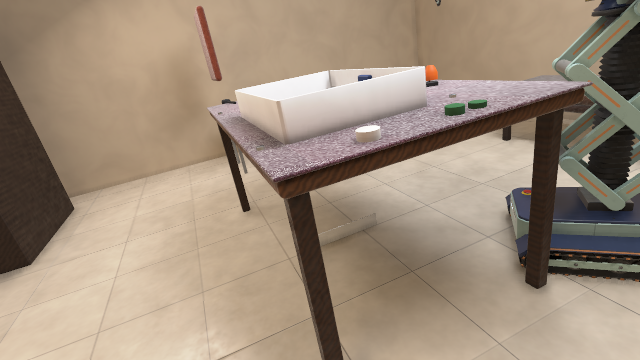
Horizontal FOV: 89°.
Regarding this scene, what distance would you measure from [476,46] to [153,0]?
11.366 ft

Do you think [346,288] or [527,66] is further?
[527,66]

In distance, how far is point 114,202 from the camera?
3.080m

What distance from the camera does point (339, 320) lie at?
50.38 inches

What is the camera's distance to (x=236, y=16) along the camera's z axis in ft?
11.810

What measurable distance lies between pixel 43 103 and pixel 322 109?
3558mm

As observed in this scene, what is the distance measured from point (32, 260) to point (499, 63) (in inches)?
174.46

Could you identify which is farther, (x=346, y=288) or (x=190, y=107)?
(x=190, y=107)

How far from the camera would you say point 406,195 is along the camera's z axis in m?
2.168

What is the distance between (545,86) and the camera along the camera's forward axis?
0.999m

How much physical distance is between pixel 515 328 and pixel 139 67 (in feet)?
12.432

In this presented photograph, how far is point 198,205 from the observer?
264.4 centimetres

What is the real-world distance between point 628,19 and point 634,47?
0.105 metres

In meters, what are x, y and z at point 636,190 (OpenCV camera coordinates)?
(1.172, 0.039, 1.213)

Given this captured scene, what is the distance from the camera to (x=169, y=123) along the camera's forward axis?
364.1cm

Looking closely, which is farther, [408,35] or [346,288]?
[408,35]

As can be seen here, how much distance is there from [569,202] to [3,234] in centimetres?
315.4

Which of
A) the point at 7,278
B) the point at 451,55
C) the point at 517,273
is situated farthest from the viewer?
the point at 451,55

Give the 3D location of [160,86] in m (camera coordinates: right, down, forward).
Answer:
(-1.708, -1.001, 3.508)

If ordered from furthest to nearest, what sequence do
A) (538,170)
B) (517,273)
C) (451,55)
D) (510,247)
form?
1. (451,55)
2. (510,247)
3. (517,273)
4. (538,170)

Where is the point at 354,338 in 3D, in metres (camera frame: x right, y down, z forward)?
(0.125, 0.575, 1.189)

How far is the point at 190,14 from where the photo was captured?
343.0cm

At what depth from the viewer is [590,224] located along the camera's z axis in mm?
1265
